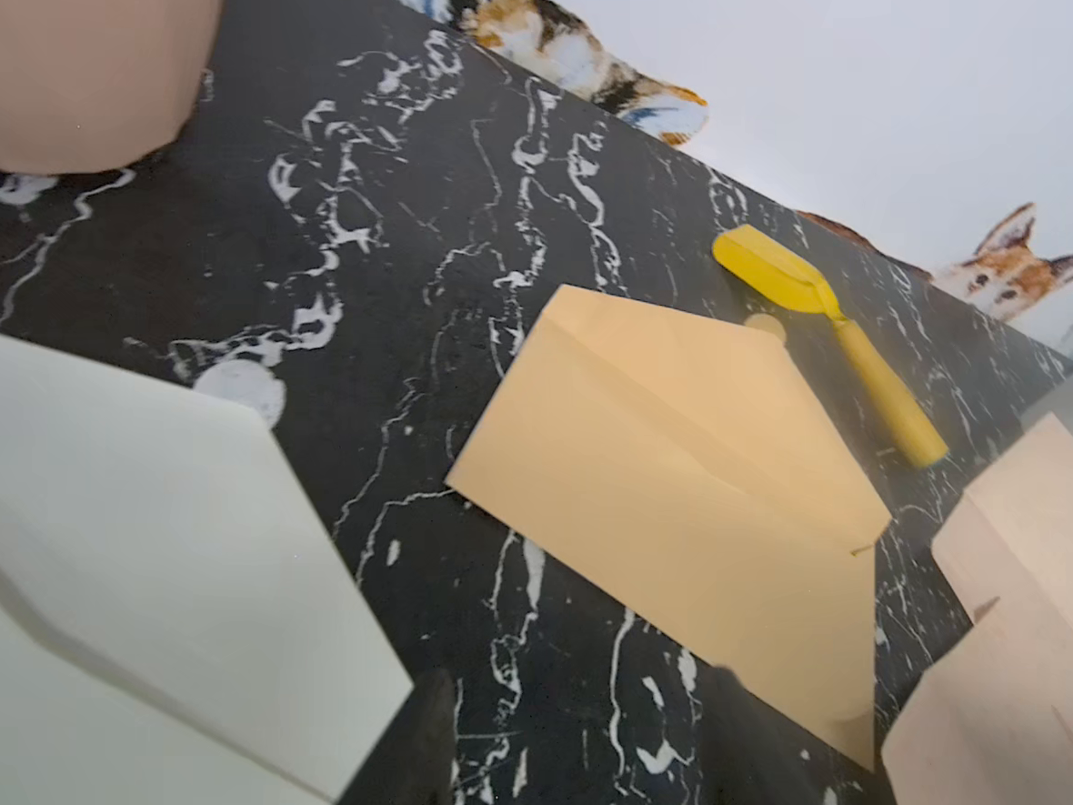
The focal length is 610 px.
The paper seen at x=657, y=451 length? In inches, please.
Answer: 8.6 in
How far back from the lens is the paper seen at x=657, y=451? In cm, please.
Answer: 30.2 cm
